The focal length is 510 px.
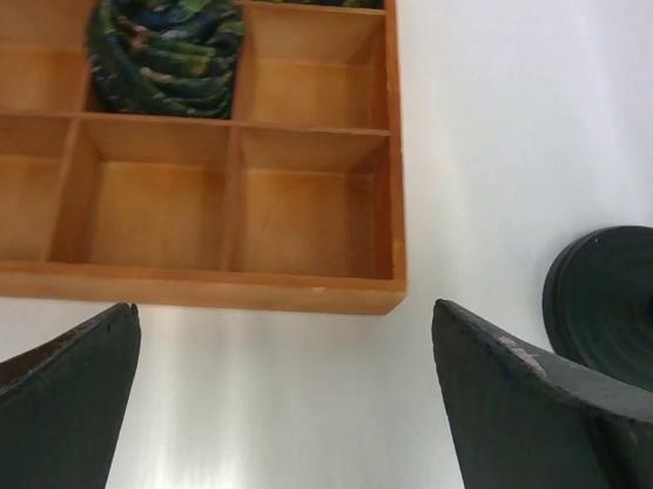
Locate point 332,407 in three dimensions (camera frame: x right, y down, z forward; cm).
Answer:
(0.3, 8.6, 26.7)

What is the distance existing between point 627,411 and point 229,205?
205 millimetres

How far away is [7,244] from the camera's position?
0.889ft

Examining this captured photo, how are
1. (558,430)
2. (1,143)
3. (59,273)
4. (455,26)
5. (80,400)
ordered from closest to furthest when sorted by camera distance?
(558,430)
(80,400)
(59,273)
(1,143)
(455,26)

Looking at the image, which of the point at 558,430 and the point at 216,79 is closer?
the point at 558,430

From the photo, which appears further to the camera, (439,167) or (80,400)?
(439,167)

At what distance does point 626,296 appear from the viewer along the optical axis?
11.53 inches

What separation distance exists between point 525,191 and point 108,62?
255 mm

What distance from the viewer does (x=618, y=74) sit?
37.1 cm

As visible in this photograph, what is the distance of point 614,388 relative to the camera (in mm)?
88

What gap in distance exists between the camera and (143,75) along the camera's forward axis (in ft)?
0.840

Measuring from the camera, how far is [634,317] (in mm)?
289

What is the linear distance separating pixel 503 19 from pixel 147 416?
0.356 metres

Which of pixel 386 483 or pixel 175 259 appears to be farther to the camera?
pixel 175 259

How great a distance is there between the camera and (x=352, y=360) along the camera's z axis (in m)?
0.277

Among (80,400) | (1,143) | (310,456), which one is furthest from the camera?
(1,143)

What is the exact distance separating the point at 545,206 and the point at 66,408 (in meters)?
0.301

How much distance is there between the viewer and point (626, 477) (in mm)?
65

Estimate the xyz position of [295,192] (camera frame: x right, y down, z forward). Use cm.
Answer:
(-1.9, -3.1, 30.5)

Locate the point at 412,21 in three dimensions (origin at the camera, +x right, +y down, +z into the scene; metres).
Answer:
(0.061, -0.159, 0.368)

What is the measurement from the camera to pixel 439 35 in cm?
36.5

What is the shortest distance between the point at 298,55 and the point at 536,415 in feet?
0.959

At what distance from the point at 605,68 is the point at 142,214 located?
331mm
